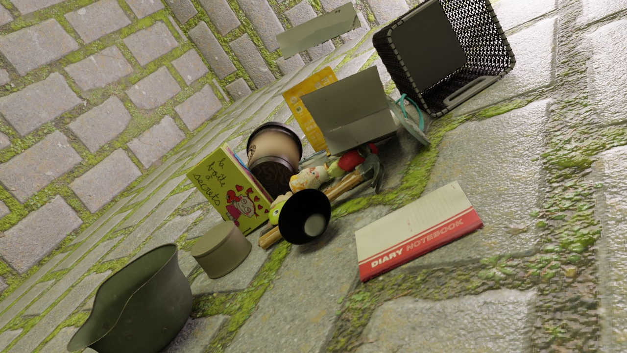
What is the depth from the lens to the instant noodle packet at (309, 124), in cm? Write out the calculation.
Edges: (292, 87), (330, 154)
Actual size parallel to the image plane: about 22.3 cm
Apparent size = sqrt((330 - 292)^2 + (154 - 87)^2) = 77 px
Focal length: about 450 px
Distance from the camera = focal length * actual size / apparent size = 450 * 22.3 / 77 = 130.3 cm
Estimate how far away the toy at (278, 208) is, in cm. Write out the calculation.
Edges: (289, 191), (272, 225)
Actual size parallel to the image plane: about 9.5 cm
Apparent size = sqrt((289 - 272)^2 + (225 - 191)^2) = 38 px
Distance from the camera = focal length * actual size / apparent size = 450 * 9.5 / 38 = 112.5 cm
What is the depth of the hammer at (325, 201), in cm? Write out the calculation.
Edges: (260, 247), (379, 158)
Actual size parallel to the image plane: about 33.1 cm
Apparent size = sqrt((379 - 260)^2 + (247 - 158)^2) = 149 px
Distance from the camera = focal length * actual size / apparent size = 450 * 33.1 / 149 = 100.0 cm
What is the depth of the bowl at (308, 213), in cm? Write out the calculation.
Edges: (304, 189), (303, 244)
Actual size parallel to the image plane: about 11.5 cm
Apparent size = sqrt((304 - 303)^2 + (244 - 189)^2) = 55 px
Distance from the camera = focal length * actual size / apparent size = 450 * 11.5 / 55 = 94.1 cm
